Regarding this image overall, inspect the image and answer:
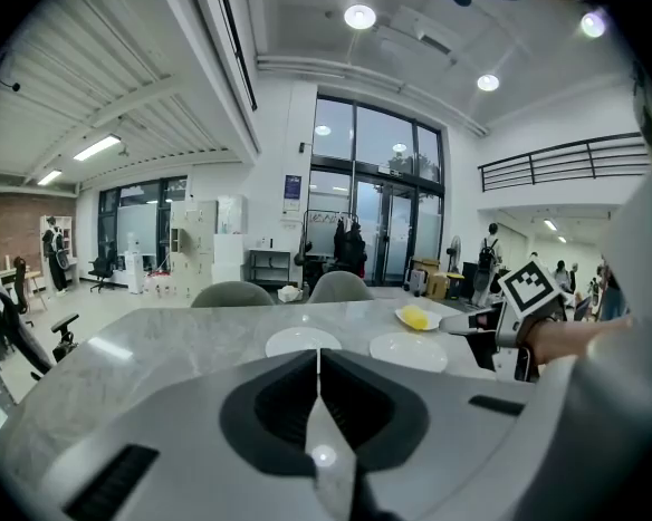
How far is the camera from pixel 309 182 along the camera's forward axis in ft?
10.214

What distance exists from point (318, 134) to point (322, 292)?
3.759 meters

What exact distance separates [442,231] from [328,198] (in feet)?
10.448

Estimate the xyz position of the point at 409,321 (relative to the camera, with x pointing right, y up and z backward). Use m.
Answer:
(0.239, -0.173, -0.439)

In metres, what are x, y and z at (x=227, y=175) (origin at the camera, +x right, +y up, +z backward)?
(-1.849, 1.636, -2.722)

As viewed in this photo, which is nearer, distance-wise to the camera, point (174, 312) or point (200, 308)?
point (174, 312)

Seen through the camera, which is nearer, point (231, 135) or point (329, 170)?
point (231, 135)

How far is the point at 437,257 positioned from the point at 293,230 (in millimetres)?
3810

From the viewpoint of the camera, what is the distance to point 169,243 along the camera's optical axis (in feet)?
9.354

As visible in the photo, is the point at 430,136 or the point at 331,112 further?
the point at 430,136

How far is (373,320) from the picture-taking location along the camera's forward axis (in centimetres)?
48.8

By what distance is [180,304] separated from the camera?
7.457 ft

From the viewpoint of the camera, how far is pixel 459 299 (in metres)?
3.263

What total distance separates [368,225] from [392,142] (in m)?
2.298

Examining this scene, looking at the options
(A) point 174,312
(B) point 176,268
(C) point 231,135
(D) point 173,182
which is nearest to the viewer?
(A) point 174,312

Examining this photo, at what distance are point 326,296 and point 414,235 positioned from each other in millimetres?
3782

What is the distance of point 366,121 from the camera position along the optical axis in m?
3.429

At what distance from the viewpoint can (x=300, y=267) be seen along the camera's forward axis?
10.210 ft

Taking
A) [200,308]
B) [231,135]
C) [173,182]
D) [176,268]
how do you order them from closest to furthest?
[200,308] → [231,135] → [176,268] → [173,182]

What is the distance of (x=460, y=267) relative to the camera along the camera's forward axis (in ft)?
12.589

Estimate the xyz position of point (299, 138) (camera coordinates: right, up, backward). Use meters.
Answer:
(-0.493, 2.424, -2.922)

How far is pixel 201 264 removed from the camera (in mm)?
2446

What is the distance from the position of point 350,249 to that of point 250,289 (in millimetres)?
1912
